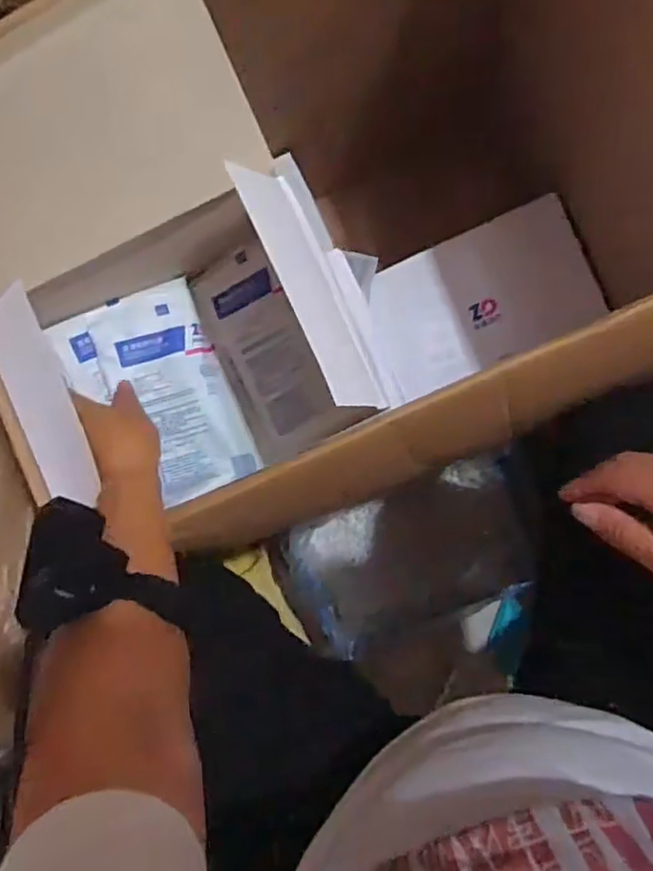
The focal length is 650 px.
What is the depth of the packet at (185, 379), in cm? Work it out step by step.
Opposite edges: (129, 295), (213, 490)
True size: about 18.6 cm
Apparent size = sqrt((213 - 129)^2 + (490 - 295)^2) = 212 px
Distance from the camera = focal length * true size / apparent size = 650 * 18.6 / 212 = 57.0 cm
